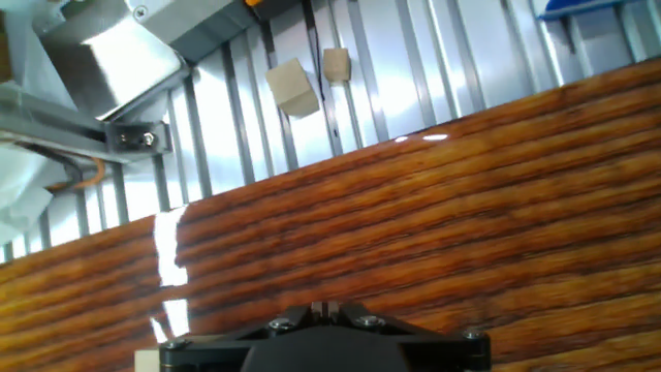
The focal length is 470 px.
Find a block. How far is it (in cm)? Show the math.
Pixel: (296, 101)
Opposite edges: (280, 65), (304, 115)
Size in pixels = sqrt((304 - 280)^2 + (115 - 65)^2) = 55 px
True size: about 4.6 cm
Distance from the camera = focal length * true size / size in pixels = 470 * 4.6 / 55 = 39.3 cm
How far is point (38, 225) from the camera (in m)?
0.432
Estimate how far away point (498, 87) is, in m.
0.375
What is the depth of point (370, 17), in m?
0.400
